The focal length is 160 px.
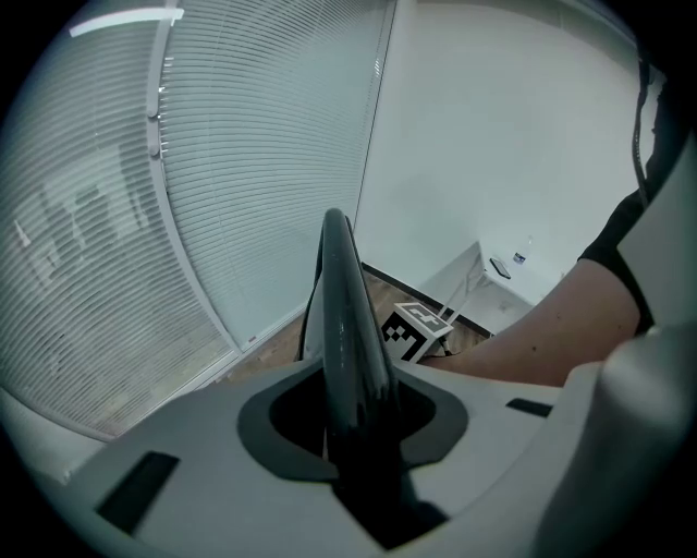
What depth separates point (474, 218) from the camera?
1.006 m

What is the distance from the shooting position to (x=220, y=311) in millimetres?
664

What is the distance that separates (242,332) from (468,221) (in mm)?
1713

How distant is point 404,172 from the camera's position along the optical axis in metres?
1.112

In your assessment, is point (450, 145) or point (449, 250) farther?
point (449, 250)

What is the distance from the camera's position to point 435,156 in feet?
3.070

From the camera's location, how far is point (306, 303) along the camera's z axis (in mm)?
1291

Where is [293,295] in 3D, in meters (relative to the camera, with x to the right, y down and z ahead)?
(-0.388, 0.116, 1.106)

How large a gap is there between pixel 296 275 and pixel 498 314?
174.3 cm

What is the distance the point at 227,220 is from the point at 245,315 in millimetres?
528

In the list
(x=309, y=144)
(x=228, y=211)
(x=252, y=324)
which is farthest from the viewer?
(x=252, y=324)

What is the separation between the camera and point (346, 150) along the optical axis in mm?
821

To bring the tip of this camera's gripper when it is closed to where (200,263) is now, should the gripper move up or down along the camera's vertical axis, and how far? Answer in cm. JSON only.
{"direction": "up", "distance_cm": 11.5}

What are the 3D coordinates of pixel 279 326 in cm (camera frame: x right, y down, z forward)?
(-50.1, 33.9, 110.2)

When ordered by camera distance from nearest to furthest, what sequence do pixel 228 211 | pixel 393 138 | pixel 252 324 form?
pixel 228 211 → pixel 252 324 → pixel 393 138

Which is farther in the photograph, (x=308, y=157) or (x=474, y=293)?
(x=474, y=293)

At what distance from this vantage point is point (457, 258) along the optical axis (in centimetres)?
121.4

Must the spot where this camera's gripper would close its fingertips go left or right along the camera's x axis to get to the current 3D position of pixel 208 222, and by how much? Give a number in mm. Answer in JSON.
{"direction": "left", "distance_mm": 514}

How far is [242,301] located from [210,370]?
0.508 m

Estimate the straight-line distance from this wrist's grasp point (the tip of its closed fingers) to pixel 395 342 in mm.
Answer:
79

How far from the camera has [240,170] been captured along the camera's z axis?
18.37 inches

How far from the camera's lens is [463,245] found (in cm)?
114.4

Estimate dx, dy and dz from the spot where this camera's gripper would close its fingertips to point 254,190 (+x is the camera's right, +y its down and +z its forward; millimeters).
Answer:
(-385, -408, 443)

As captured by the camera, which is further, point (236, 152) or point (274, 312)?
point (274, 312)

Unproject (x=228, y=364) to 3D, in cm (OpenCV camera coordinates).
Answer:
(-74.9, 52.9, 81.4)

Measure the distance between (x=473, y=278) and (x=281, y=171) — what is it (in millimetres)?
1399

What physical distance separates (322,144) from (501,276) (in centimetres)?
114.1
